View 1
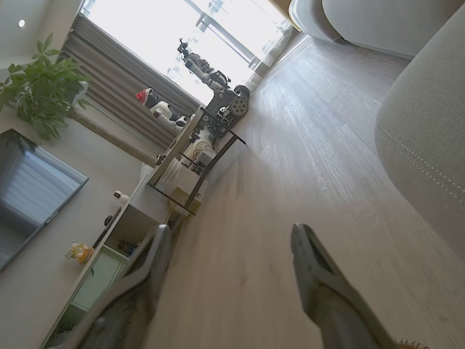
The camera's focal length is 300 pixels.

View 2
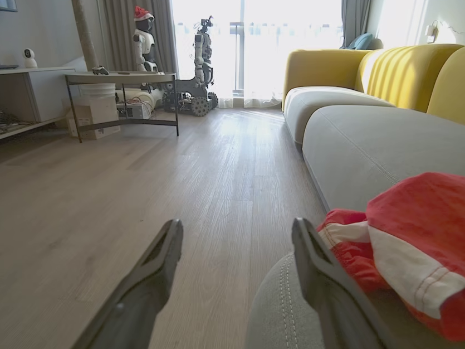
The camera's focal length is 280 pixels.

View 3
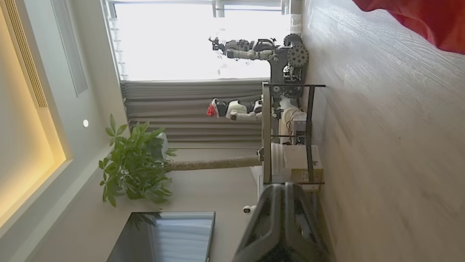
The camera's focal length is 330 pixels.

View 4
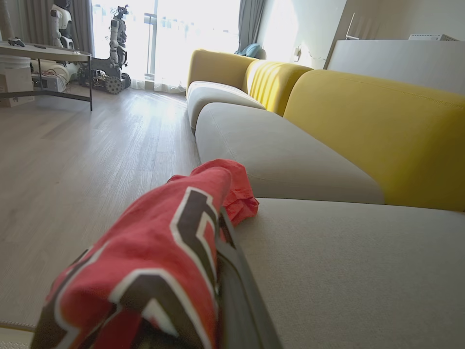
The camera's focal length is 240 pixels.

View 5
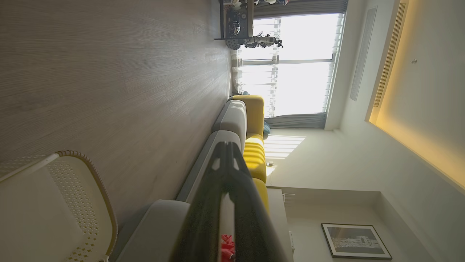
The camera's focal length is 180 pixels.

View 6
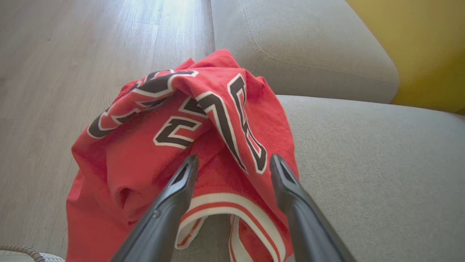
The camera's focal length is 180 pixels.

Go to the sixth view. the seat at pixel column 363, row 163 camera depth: 29 cm.
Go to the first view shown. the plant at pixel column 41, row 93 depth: 333 cm.
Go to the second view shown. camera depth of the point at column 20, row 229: 104 cm.
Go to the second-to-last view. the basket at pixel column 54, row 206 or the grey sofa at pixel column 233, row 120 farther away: The grey sofa.
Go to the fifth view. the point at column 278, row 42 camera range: 324 cm.
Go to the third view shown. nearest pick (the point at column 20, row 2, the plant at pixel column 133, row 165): The point at column 20, row 2.
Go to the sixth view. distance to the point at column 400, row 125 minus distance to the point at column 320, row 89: -13 cm.
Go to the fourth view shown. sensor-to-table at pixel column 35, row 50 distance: 178 cm.
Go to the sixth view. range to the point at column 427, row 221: 27 cm.
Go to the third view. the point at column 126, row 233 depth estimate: 313 cm.
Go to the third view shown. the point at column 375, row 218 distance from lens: 141 cm.
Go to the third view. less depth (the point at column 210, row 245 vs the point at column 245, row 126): The point at column 210, row 245.
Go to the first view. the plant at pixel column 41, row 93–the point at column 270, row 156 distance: 288 cm.
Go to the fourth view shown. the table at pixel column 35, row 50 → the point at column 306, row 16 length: 244 cm.
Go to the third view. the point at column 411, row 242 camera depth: 104 cm.
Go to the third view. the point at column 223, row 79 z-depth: 419 cm.
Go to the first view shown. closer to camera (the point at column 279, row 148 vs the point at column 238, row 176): The point at column 279, row 148.
